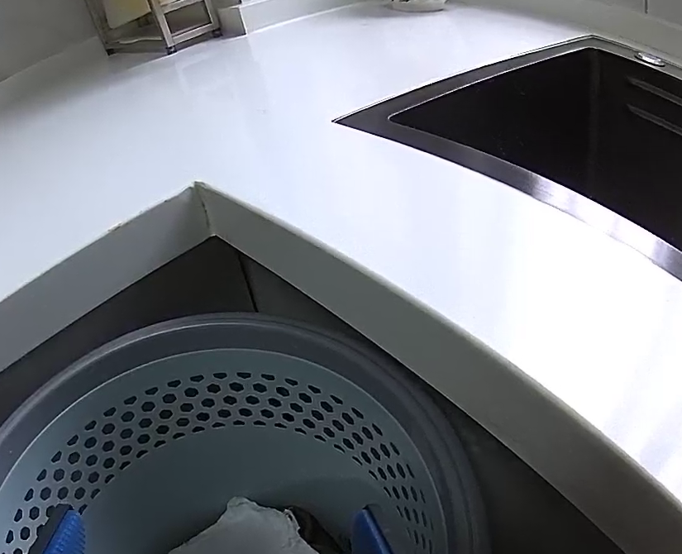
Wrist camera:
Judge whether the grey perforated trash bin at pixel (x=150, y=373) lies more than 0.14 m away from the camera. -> Yes.
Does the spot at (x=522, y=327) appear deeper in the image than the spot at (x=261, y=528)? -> No.
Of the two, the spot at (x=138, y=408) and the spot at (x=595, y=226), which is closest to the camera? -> spot at (x=595, y=226)
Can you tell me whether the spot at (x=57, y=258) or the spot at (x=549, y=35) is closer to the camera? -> spot at (x=57, y=258)
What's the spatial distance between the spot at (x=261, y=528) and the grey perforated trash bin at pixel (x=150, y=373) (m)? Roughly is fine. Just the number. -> 0.16
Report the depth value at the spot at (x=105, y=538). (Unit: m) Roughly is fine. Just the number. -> 0.29
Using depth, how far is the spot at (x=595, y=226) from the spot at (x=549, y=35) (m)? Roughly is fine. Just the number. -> 0.41
